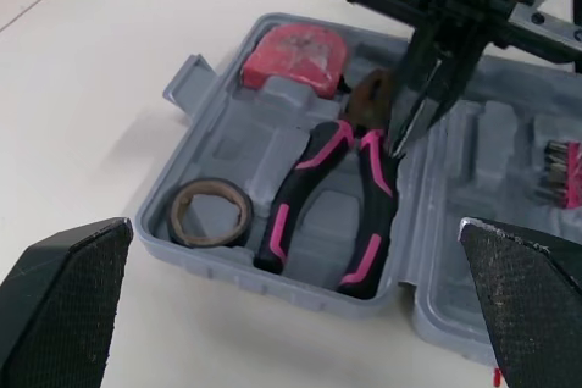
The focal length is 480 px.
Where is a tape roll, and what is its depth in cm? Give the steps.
Location: (209, 186)
Edge pixels: (167, 212), (253, 212)
Size in the image = 253 - 167 = 86 px
Real size ~ 4.1 cm
Depth = focal length * real size / size in the image = 480 * 4.1 / 86 = 22.9 cm
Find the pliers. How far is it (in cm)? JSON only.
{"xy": [364, 121], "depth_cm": 26.9}
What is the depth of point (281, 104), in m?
0.29
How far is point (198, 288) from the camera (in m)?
0.22
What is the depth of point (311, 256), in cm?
22.7
